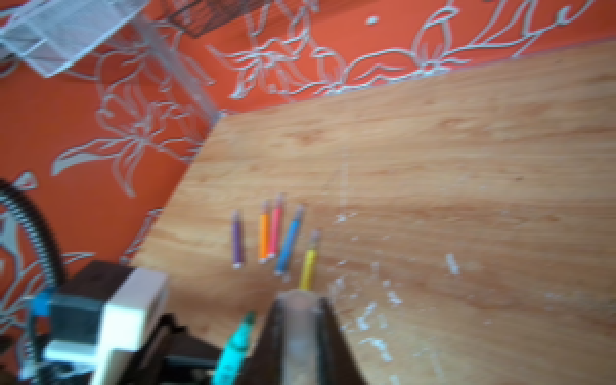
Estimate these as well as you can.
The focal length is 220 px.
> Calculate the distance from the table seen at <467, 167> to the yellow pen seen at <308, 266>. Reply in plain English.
Close to 30.7 centimeters.
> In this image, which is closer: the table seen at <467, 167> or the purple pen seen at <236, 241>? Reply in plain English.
It looks like the table is nearer.
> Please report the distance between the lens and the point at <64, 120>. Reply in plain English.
The depth is 50.8 centimeters.
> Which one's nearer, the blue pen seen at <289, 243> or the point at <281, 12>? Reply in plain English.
Should be the blue pen seen at <289, 243>.
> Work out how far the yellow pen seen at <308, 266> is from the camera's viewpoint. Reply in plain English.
About 36.2 centimeters from the camera.
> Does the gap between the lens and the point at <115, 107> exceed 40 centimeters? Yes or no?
Yes
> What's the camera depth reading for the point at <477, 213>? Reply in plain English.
About 31.7 centimeters from the camera.
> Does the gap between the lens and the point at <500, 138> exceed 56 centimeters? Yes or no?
No
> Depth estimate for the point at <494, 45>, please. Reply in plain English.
It's about 45.7 centimeters away.
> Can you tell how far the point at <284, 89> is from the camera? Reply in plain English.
It's about 69.8 centimeters away.
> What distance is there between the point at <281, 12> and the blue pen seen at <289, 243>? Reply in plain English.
Estimated: 51.5 centimeters.
